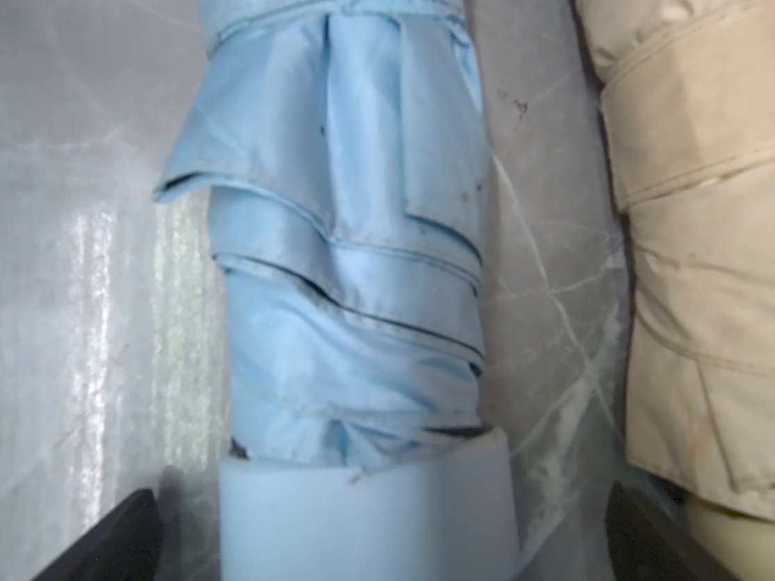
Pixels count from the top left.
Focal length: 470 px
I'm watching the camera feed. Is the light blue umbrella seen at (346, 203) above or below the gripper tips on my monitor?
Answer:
Above.
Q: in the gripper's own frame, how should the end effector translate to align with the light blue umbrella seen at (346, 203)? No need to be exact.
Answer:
Left by 0 in; up by 2 in.
